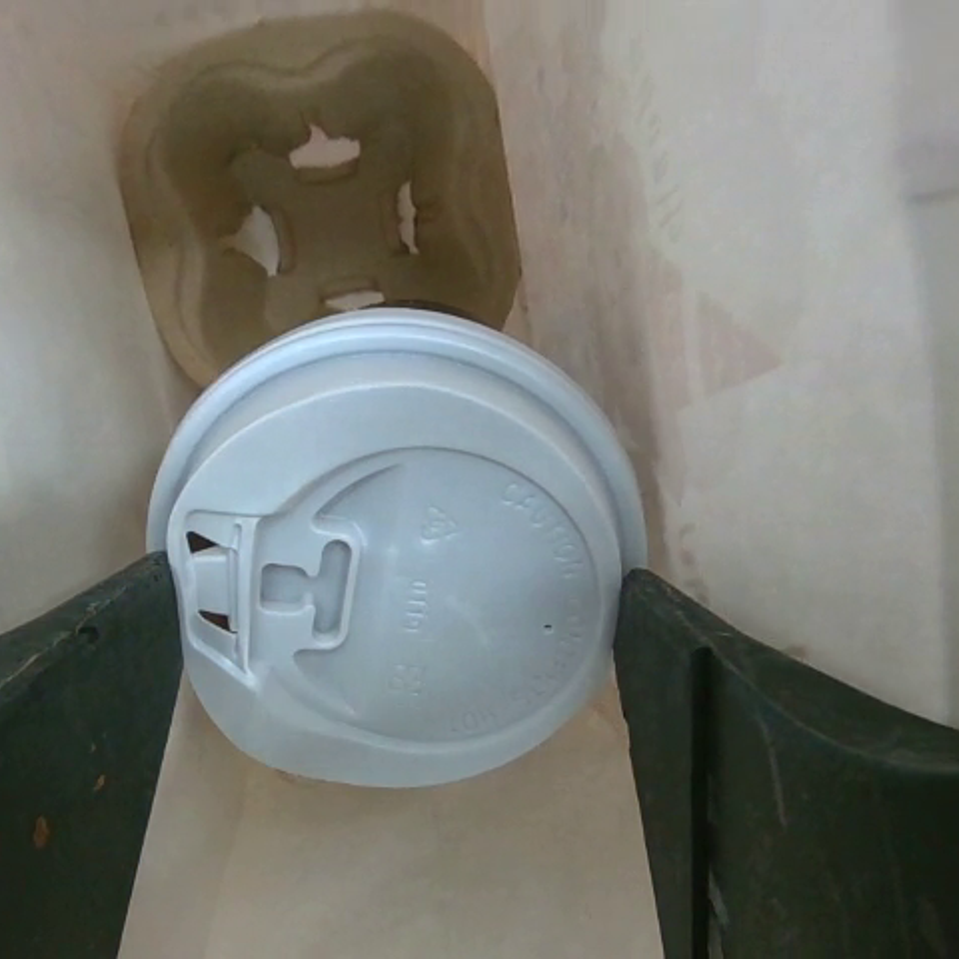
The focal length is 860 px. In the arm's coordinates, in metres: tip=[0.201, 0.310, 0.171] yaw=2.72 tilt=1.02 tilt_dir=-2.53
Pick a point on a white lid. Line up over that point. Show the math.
White lid: at (396, 528)
Where the gripper would land: (398, 578)
Gap right in the image ≈ -0.009 m
Gap up in the image ≈ 0.009 m
Image right, in the arm's axes = (cos(yaw), sin(yaw)) = (cos(2.72), sin(2.72)) = (-0.912, 0.409)
Image up, in the arm's axes = (-sin(yaw), cos(yaw)) = (-0.409, -0.912)
Move = gap right × image right + gap up × image up = -0.009 × (-0.912, 0.409) + 0.009 × (-0.409, -0.912) = (0.005, -0.012) m
Target = tip + move = (0.201, 0.310) + (0.005, -0.012) = (0.206, 0.298) m
Distance to move = √(0.005² + (-0.012)²) = 0.013 m
Lined up before moving (within 0.02 m)? 0.013 < 0.02, so yes
